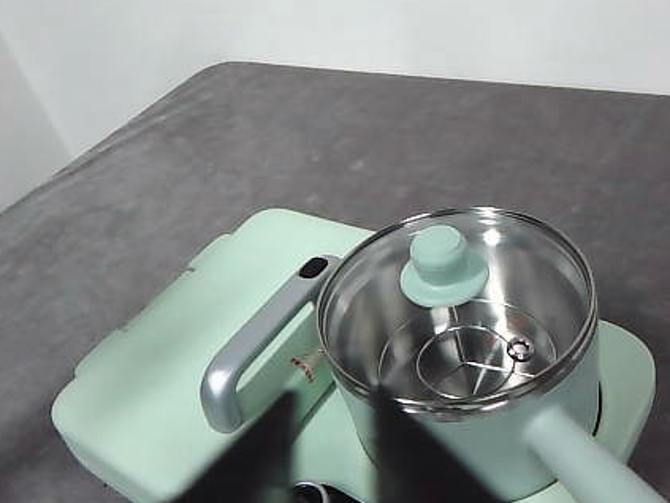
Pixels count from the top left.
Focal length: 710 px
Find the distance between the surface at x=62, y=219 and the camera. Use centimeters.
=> 87.8cm
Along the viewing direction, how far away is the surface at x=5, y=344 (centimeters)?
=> 71.6cm
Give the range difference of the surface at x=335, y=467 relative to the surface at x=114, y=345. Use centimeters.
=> -9.0cm
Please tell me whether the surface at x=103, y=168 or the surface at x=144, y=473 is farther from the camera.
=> the surface at x=103, y=168
